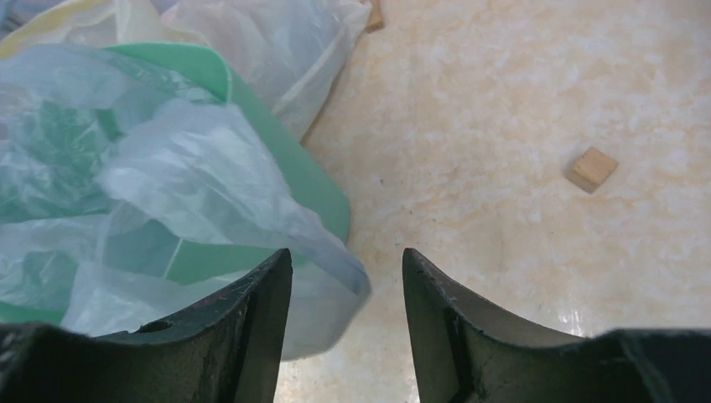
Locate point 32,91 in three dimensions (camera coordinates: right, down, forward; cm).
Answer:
(-23.3, -8.1, 25.8)

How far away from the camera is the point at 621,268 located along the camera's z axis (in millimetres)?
344

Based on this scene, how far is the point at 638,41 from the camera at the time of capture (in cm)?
40.3

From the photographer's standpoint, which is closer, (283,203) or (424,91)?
(283,203)

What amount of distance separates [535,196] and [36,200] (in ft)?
1.468

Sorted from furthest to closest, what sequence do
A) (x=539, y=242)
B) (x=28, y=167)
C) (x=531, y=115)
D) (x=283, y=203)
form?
(x=531, y=115)
(x=539, y=242)
(x=28, y=167)
(x=283, y=203)

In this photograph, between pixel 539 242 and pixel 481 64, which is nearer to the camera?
pixel 539 242

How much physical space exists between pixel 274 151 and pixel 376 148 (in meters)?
0.221

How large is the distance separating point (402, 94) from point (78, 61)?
35.1 centimetres

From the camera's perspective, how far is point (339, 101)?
0.517m

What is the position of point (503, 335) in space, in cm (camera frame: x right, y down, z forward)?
(2.7, 2.4, 6.6)

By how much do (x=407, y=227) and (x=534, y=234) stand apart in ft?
0.445

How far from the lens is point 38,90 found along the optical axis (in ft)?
0.838

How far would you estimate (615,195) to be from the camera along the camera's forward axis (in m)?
0.365

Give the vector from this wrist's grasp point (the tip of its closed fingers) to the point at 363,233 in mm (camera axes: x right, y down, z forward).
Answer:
(13, 16, 295)

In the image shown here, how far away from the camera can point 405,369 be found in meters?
0.382

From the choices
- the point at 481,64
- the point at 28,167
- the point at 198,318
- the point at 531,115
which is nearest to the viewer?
the point at 198,318

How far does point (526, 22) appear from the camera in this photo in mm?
456

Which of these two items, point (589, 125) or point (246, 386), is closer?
point (246, 386)

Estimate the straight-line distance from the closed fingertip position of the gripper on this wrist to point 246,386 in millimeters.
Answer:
73

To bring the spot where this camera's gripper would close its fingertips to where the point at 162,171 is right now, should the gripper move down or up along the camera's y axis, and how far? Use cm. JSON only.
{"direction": "up", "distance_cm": 3.6}

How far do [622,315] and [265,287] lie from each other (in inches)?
14.44

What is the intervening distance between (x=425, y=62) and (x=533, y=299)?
1.065ft

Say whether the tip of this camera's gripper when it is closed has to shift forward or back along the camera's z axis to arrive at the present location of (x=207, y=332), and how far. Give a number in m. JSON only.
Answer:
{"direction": "back", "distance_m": 0.081}

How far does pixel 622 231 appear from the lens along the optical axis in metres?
0.353

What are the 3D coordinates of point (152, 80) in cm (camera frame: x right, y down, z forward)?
(-15.7, -9.5, 27.7)

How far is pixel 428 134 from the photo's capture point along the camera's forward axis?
1.492 feet
